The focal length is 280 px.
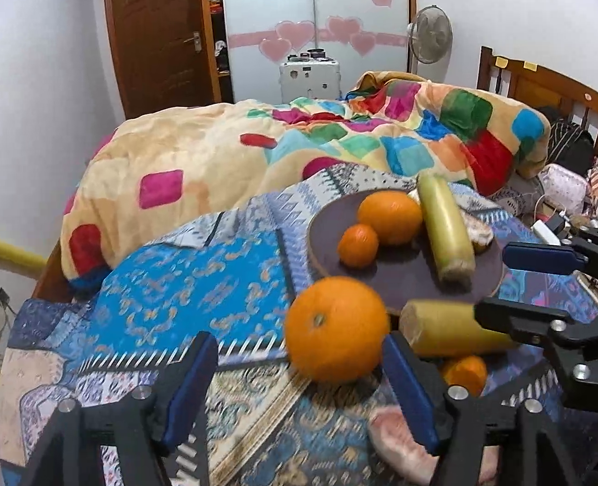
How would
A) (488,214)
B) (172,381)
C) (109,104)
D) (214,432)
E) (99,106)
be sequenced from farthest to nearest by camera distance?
1. (109,104)
2. (99,106)
3. (488,214)
4. (214,432)
5. (172,381)

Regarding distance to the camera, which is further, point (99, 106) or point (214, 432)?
point (99, 106)

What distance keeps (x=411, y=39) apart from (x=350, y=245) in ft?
5.668

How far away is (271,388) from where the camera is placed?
0.563 feet

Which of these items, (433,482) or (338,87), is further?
(338,87)

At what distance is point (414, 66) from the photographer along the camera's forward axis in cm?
160.3

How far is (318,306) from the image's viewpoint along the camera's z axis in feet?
0.518

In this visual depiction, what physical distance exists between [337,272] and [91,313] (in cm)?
47.4

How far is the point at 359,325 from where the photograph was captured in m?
0.147

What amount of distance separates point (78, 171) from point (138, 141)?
1.398 meters

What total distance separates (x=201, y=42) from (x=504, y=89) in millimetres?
2242

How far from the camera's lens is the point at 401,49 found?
1.723 meters

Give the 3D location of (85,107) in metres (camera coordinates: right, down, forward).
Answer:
(-1.578, -1.044, 1.472)

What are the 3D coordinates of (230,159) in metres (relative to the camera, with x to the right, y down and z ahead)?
(-0.130, -0.161, 0.514)

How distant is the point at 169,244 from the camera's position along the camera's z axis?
1.207 ft

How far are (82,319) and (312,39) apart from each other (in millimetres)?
2049

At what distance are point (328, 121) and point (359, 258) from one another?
2.035ft

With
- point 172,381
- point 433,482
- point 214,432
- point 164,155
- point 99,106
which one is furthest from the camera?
point 99,106

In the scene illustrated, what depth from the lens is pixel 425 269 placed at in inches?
9.44

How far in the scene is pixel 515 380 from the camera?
145mm

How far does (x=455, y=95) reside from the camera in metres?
0.617

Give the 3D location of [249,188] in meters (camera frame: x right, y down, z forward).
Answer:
(-0.086, -0.096, 0.484)

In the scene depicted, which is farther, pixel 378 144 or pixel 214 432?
pixel 378 144
